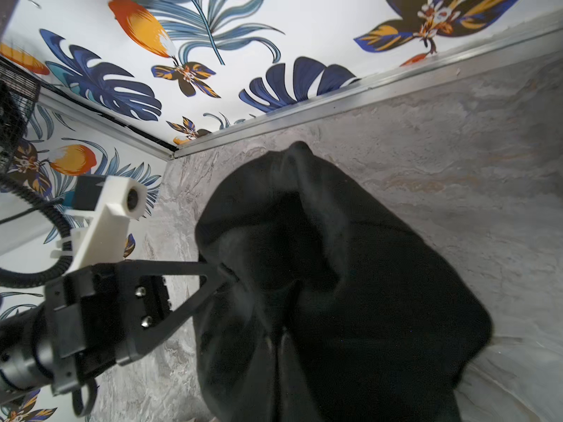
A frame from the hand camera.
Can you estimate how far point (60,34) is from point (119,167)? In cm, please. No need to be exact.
~31 cm
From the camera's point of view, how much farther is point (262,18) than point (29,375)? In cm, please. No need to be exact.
~11 cm
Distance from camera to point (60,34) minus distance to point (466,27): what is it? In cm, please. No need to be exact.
~12 cm
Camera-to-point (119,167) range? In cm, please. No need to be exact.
~61 cm
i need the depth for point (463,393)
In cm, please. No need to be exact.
~18 cm
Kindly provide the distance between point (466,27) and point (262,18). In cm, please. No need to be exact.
~22 cm
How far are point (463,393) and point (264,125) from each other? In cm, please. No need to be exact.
~39 cm
